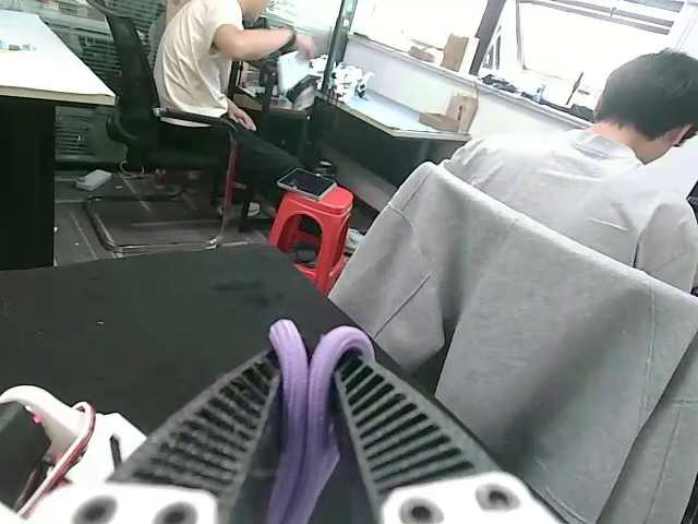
Which of the two, the spot at pixel (483, 240) or the spot at pixel (686, 24), is further from the camera?
1. the spot at pixel (686, 24) 2. the spot at pixel (483, 240)

1. the spot at pixel (686, 24)

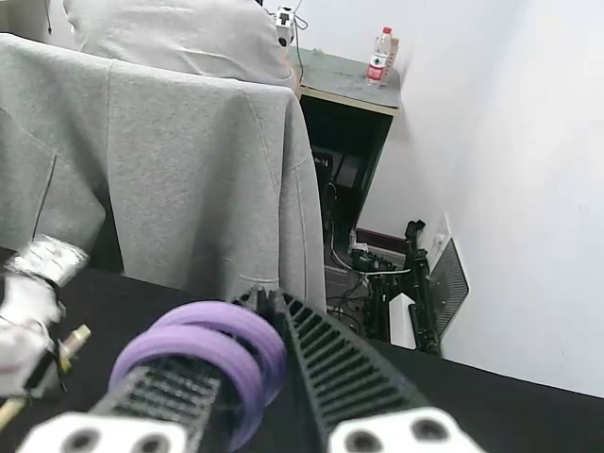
Which of the two, the spot at pixel (567, 178) or the spot at pixel (243, 429), is further from the camera?
1. the spot at pixel (567, 178) 2. the spot at pixel (243, 429)

1. the spot at pixel (567, 178)

